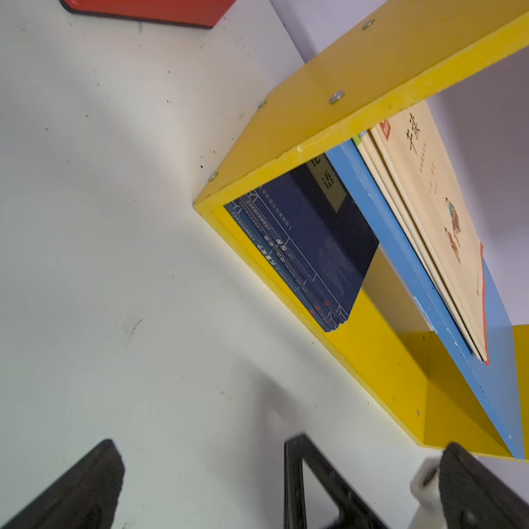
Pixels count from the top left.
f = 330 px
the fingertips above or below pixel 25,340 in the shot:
below
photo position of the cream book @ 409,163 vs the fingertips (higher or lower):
higher
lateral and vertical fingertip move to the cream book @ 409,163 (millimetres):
99 right / 42 up
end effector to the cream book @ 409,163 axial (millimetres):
196
